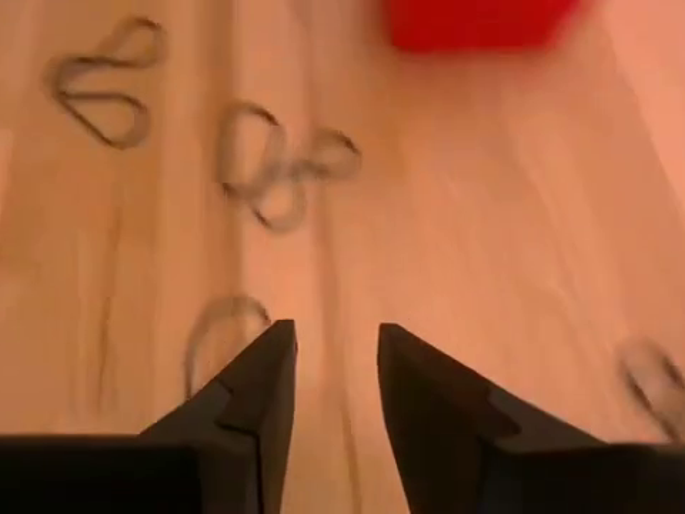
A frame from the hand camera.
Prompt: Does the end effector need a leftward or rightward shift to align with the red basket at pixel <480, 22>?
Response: right

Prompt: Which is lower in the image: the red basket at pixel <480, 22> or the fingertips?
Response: the fingertips

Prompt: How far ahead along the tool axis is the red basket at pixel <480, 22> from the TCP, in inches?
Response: 8.0

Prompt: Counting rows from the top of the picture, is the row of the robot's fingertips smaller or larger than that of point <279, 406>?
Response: smaller

